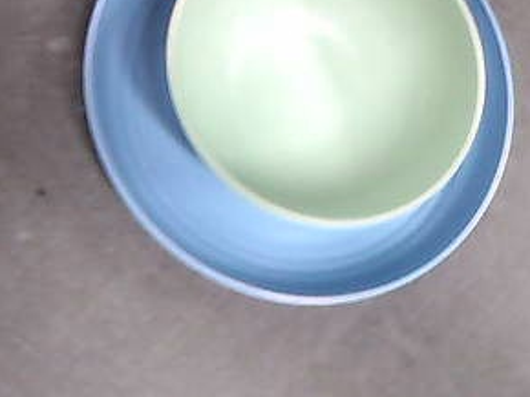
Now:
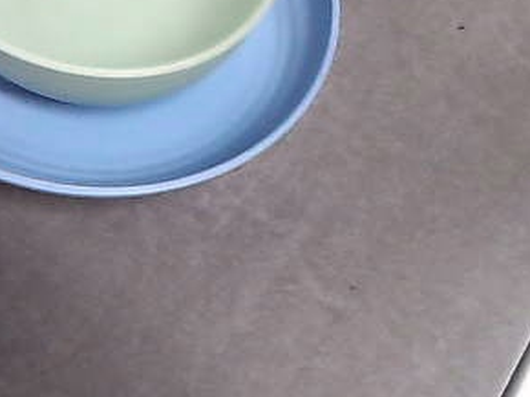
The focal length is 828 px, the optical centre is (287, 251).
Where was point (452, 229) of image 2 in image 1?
out of view
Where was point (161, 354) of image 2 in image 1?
[249, 371]
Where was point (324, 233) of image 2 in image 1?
[415, 281]
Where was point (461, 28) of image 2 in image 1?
out of view
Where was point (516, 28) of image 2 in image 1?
out of view
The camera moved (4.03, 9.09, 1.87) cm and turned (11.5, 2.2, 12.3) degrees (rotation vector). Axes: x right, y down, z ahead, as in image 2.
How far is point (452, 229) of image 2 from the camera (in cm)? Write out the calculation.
Match in image 1: out of view, so can't triangulate
Depth by eye: about 39.1 cm
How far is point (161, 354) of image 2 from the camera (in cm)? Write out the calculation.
Match in image 1: (249, 371)
Lens distortion: small
Corrected for the turn = (249, 371) rotated by (-11.5, -2.2, -12.3) degrees = (261, 557)
Shift in y = 557 - 354 = 203 px
Pixels from centre = 557 - 251 = 306 px
Depth = (focal length * move down - pixels from centre * move ahead) / shift = (828 * 9.09 - 306 * 1.87) / 203 = (7526.52 - 572.22) / 203 = 6954.3 / 203 = 34.3 cm
